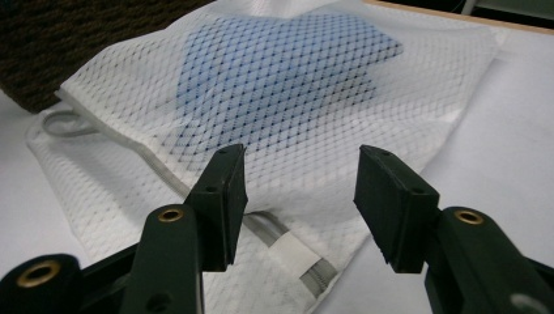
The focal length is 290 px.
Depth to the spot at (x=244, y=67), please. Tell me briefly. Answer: Along the camera's viewing axis, the spot at (x=244, y=67) is 7.4 in out.
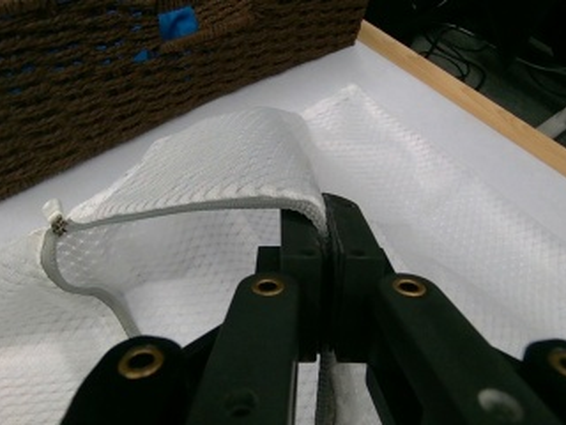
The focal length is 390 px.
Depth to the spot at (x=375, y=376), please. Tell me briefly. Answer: Along the camera's viewing axis, the spot at (x=375, y=376) is 3.0 in out.
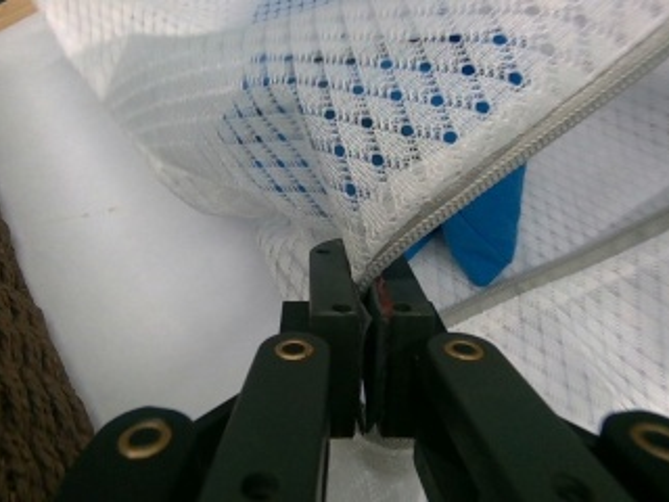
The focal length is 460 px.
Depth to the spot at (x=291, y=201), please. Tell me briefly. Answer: Along the camera's viewing axis, the spot at (x=291, y=201) is 5.0 in out.
